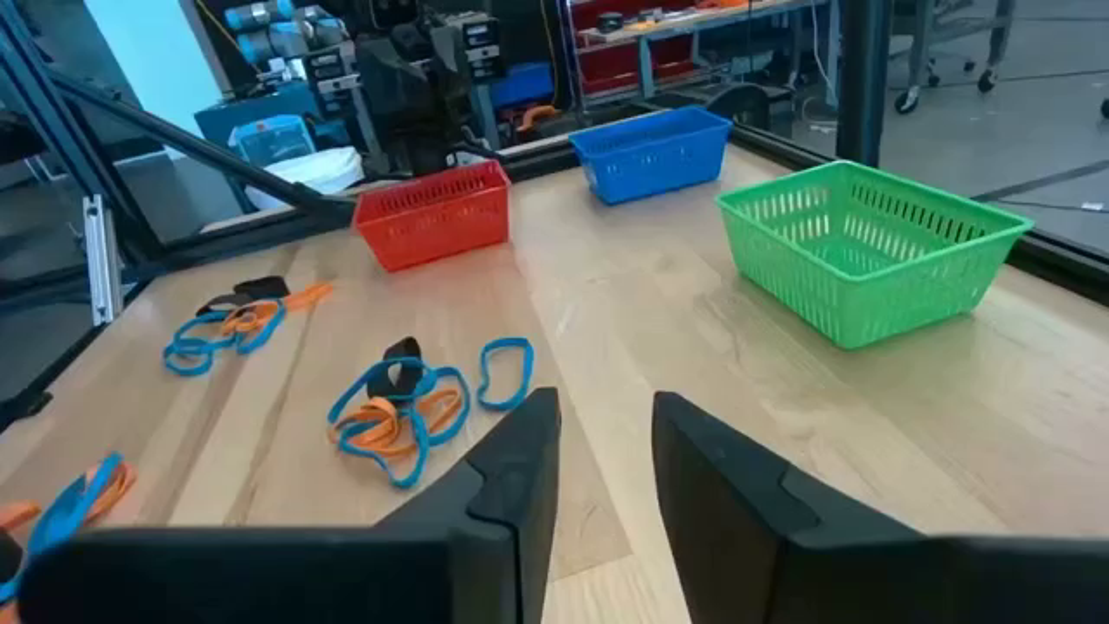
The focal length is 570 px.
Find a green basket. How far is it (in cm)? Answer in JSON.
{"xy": [872, 250], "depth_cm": 40.3}
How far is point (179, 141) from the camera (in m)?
0.625
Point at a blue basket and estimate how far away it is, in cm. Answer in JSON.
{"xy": [652, 155], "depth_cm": 56.5}
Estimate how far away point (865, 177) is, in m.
0.399
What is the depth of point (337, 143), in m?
2.640
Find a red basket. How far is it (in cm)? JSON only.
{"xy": [434, 217], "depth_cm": 52.7}
